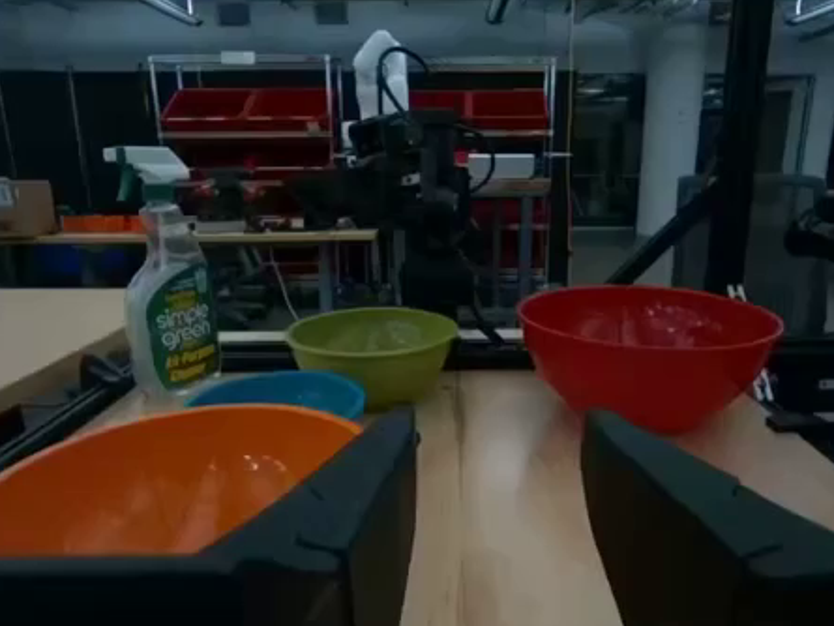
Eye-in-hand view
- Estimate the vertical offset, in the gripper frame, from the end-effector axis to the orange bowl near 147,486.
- Down by 18.2 centimetres
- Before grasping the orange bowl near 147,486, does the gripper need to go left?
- Yes
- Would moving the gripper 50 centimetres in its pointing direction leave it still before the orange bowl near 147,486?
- No
